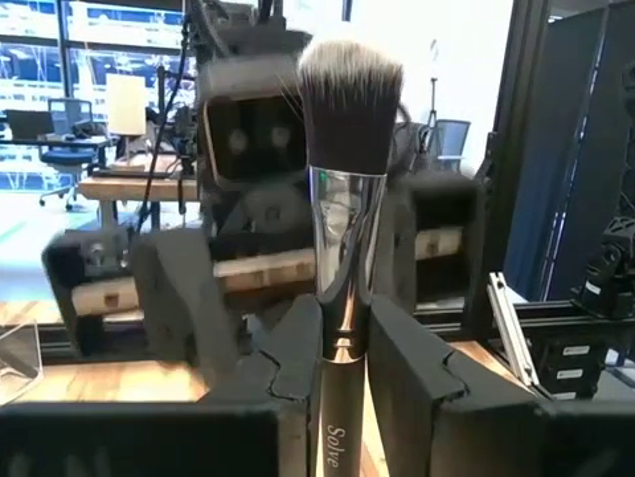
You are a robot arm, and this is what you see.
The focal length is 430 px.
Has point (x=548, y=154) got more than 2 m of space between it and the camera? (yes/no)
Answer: Yes
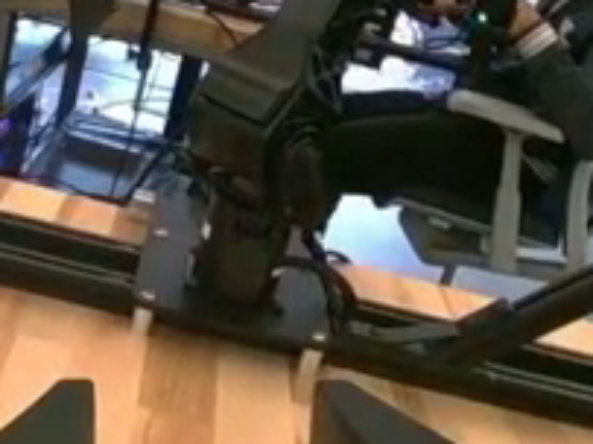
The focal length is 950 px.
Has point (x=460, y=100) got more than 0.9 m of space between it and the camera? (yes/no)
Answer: Yes
